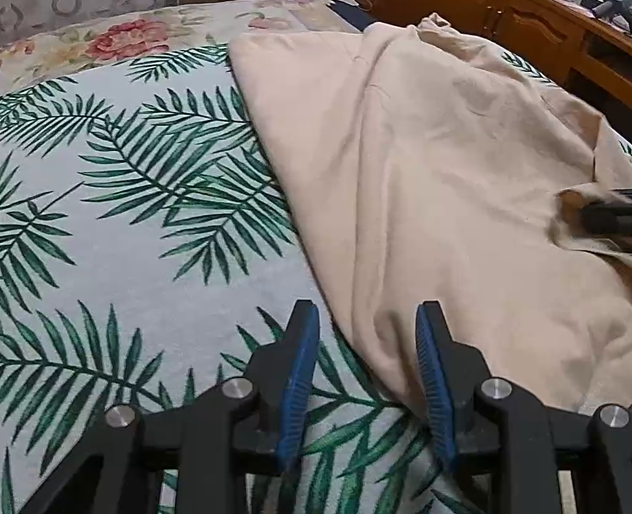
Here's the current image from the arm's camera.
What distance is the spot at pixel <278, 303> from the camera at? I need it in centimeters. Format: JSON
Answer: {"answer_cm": 16.9}
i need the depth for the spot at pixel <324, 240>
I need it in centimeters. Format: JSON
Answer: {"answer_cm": 18.5}
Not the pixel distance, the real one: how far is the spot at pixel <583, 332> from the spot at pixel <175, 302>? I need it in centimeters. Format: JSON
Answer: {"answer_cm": 17.5}
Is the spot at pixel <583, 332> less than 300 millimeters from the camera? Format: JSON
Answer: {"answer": true}
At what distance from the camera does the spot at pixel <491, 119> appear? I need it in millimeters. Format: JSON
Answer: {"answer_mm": 234}
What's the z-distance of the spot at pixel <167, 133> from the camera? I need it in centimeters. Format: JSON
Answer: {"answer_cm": 23.8}
